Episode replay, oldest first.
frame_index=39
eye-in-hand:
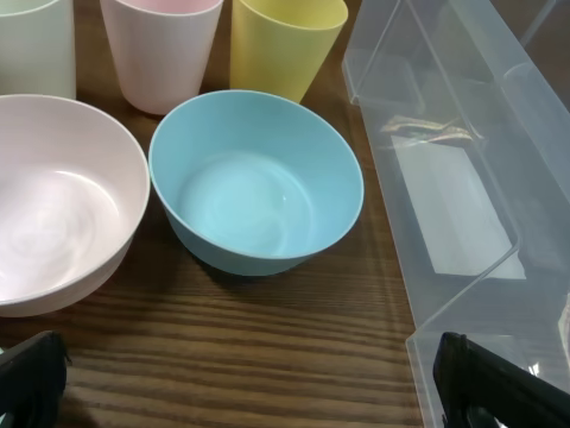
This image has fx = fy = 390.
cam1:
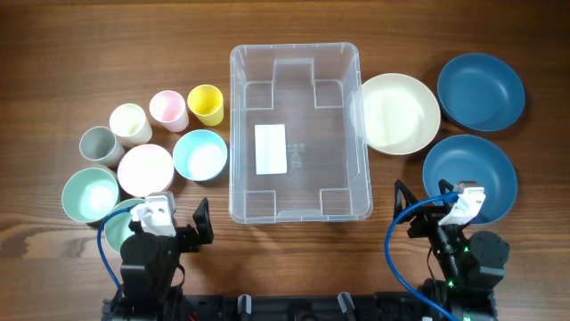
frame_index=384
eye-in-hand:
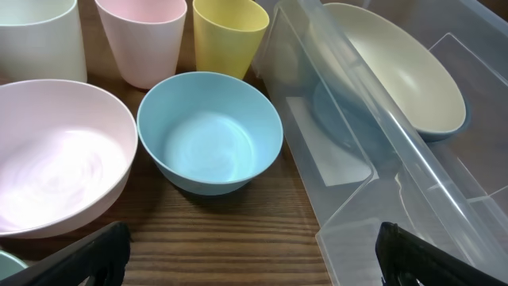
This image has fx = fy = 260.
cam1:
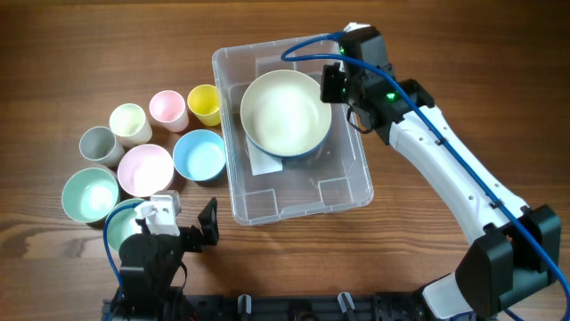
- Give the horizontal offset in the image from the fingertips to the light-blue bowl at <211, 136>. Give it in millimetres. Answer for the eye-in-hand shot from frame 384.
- Left by 43 mm.
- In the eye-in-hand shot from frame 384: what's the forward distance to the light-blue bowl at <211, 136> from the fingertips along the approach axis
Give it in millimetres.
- About 165 mm.
